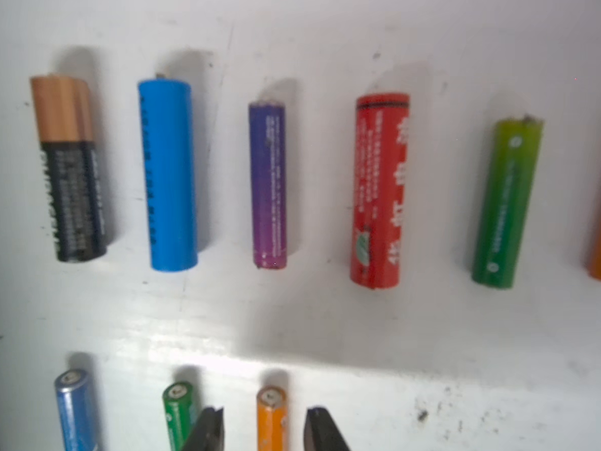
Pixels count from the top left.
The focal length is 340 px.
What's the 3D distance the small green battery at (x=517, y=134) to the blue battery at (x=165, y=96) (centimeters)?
It comes to 8.9 cm.

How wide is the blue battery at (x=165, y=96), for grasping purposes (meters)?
About 0.013 m, judging by the image.

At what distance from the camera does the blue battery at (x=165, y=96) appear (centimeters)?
Its depth is about 8.7 cm.

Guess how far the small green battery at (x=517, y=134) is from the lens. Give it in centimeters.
8.6 cm from the camera.

